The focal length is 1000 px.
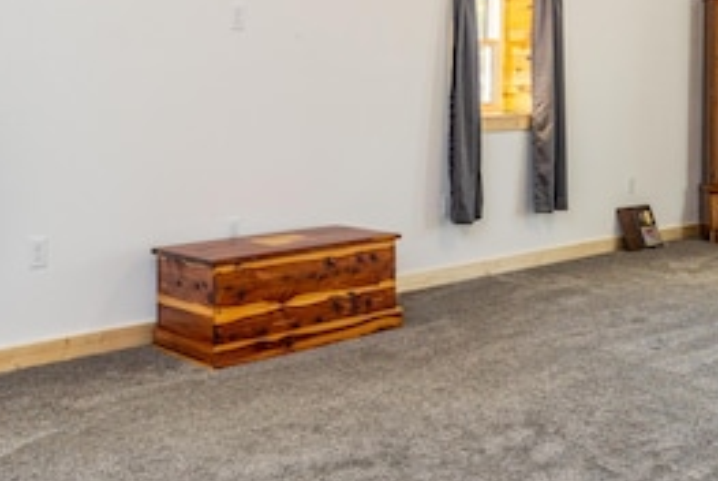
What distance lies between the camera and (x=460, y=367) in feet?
14.7

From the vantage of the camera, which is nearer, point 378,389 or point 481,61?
point 378,389

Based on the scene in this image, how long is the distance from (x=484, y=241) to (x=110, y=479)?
365 cm

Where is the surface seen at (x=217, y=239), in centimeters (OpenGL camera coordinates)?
(-71, 2, -516)

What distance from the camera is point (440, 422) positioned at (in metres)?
3.78

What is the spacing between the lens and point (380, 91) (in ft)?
19.0

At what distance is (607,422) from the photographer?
3.76 metres

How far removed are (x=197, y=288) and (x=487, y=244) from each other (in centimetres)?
247

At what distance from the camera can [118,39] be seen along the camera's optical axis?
4678 millimetres

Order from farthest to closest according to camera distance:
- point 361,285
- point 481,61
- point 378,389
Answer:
1. point 481,61
2. point 361,285
3. point 378,389

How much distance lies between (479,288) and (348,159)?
46.4 inches

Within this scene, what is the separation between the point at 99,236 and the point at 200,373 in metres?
0.84

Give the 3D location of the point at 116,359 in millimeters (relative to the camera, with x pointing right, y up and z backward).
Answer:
(-1085, -518, -4694)

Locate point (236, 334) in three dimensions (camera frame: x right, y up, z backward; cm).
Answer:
(-54, -40, -458)

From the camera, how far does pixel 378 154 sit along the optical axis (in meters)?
5.84

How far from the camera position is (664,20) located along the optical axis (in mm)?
7626

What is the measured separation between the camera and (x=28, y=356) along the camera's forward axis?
15.1 feet

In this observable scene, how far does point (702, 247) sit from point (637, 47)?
5.25 feet

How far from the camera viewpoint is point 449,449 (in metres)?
3.51

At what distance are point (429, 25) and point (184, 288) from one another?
2.32m

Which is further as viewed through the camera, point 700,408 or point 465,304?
point 465,304

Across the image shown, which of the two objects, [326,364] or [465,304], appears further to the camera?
[465,304]

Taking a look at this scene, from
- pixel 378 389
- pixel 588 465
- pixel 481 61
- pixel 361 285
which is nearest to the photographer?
pixel 588 465
